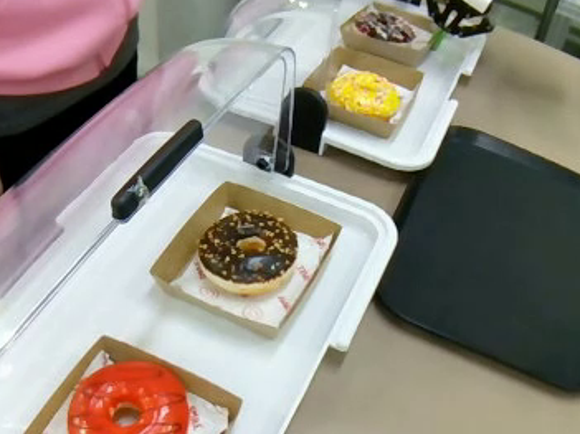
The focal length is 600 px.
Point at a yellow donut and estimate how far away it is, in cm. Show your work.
Location: (359, 91)
Endpoints: (328, 85), (398, 99)
Apparent size = sqrt((398 - 328)^2 + (99 - 85)^2) = 71 px
True size: about 9.0 cm
Distance = focal length * true size / apparent size = 600 * 9.0 / 71 = 76.1 cm
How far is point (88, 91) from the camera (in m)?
0.73
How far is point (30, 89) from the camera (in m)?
0.65
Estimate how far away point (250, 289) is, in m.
0.52
